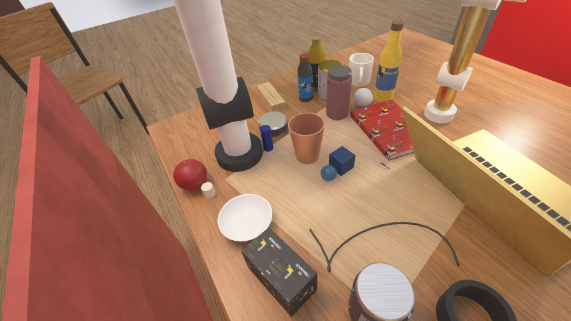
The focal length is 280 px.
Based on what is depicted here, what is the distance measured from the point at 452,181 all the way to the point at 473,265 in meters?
0.165

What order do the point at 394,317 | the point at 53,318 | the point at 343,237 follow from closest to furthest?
the point at 53,318 → the point at 394,317 → the point at 343,237

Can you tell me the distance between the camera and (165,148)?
816mm

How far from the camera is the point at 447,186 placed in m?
0.631

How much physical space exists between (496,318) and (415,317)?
0.397 ft

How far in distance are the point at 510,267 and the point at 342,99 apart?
20.47 inches

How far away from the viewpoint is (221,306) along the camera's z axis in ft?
3.915

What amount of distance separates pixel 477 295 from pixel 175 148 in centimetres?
77.6

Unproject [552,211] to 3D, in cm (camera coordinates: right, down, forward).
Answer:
(53.9, 10.4, 56.1)

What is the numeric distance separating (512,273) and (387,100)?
0.532 meters

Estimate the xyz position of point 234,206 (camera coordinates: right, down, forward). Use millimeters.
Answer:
(-116, 104, 632)

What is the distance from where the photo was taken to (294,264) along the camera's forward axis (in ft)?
1.526

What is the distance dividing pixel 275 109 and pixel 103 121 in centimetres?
197.1

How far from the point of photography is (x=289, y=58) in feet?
8.896

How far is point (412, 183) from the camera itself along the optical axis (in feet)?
2.142

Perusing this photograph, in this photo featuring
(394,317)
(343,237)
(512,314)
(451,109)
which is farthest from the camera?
(451,109)

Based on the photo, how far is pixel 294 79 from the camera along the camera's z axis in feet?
3.360

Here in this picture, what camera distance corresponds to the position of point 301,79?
86.2 centimetres

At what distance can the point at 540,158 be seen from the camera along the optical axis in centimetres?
67.3

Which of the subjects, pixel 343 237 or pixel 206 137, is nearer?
pixel 343 237

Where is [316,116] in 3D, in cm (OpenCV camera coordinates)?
(7.7, -10.8, 68.9)

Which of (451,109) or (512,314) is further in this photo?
(451,109)

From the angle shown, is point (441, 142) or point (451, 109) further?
point (451, 109)
